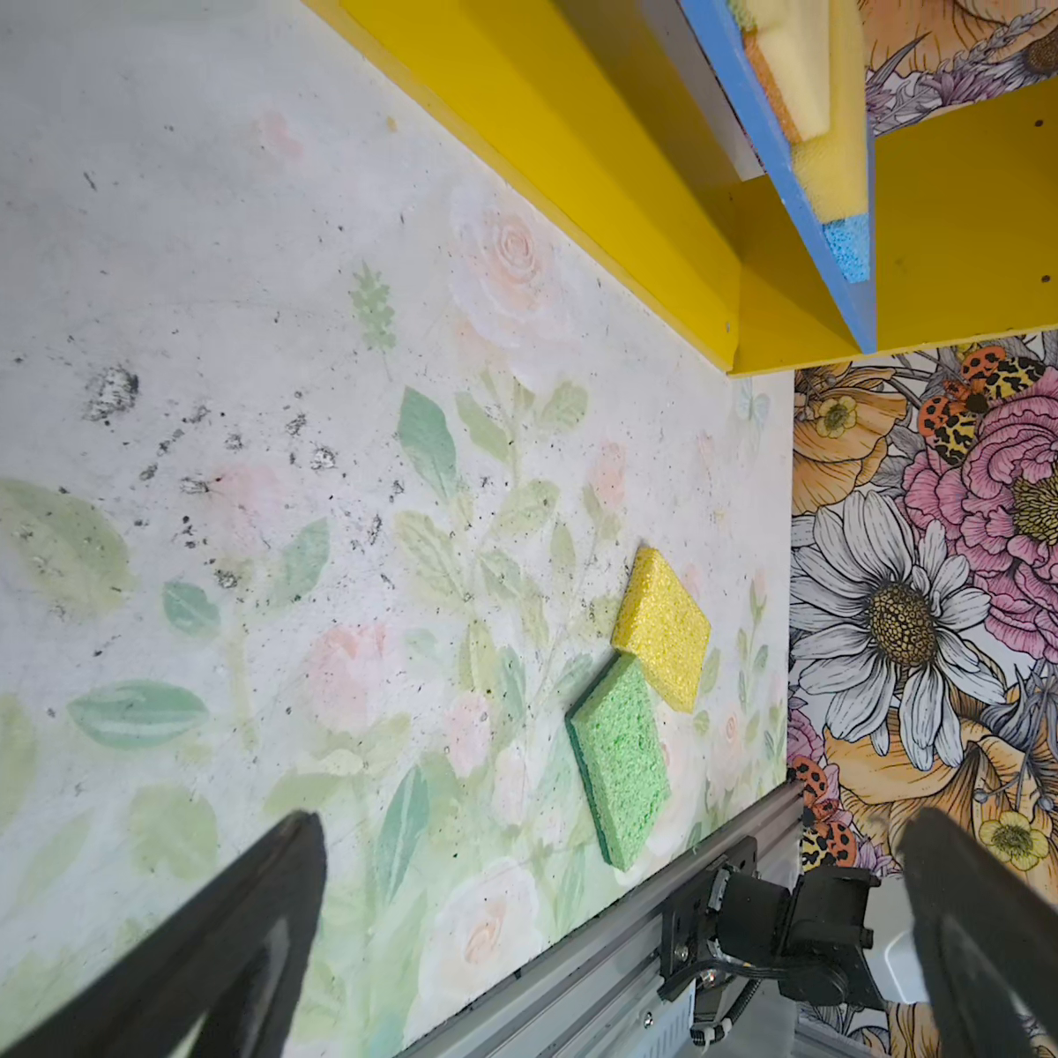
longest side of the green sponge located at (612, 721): 122 millimeters.
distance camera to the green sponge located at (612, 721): 385 millimeters.
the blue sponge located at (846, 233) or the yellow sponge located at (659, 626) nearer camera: The blue sponge.
